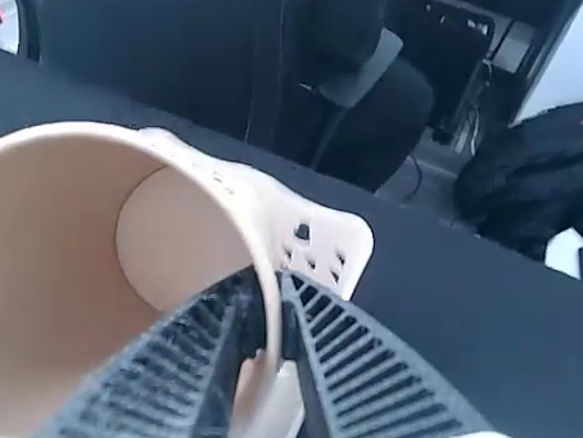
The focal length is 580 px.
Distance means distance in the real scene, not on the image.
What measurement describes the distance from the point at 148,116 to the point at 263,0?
15.9cm

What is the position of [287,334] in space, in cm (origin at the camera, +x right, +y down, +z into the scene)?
(-0.1, 2.4, 12.2)

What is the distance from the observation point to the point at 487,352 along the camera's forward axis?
17.16 inches

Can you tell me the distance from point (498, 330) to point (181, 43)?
1.454 ft

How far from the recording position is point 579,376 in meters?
0.433

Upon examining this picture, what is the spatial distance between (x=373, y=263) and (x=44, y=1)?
513 mm

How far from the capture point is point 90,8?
66.1 centimetres

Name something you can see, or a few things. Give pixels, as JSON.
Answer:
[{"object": "paper cup", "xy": [60, 279]}]

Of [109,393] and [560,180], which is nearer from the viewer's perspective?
[109,393]

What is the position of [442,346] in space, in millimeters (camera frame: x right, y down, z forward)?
(111, 93, 435)

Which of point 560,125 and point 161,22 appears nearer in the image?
point 161,22

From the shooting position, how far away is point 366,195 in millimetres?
521

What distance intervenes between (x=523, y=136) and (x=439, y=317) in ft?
3.528

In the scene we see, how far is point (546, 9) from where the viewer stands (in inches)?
58.28

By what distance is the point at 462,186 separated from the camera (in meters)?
1.521

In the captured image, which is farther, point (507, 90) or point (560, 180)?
point (507, 90)

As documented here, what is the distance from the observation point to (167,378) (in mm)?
97

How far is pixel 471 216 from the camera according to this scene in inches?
59.73
